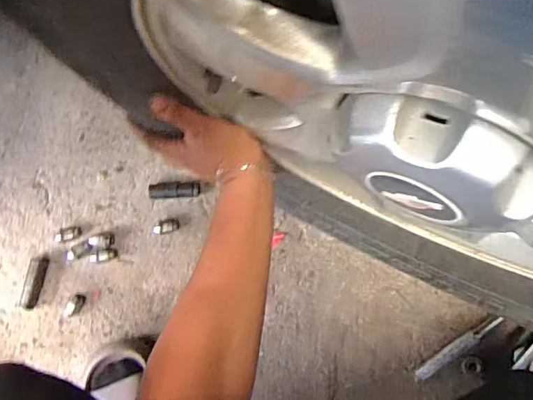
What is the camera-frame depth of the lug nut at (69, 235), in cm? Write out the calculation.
Edge pixels: (54, 237), (82, 231)
True span parallel to the image plane ~ 4.5 cm
Span in the image = sqrt((82 - 54)**2 + (237 - 231)**2) = 29 px
Focal length ~ 480 px
Distance = focal length * true span / span in the image = 480 * 4.5 / 29 = 74.5 cm
